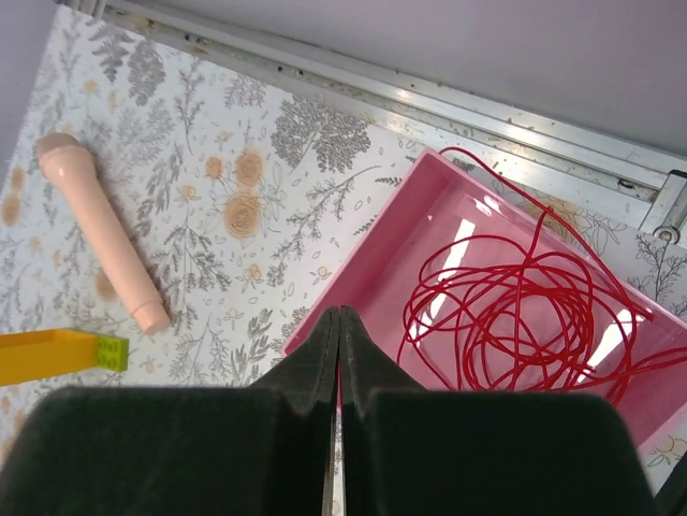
From where the picture was taken, the pink tray near x=365, y=283 is about 0.294m away.
From where the picture was taken, the spot at pixel x=434, y=307 is about 0.290m away.
From where the picture was taken, the spot at pixel x=417, y=66 is about 0.309m away.
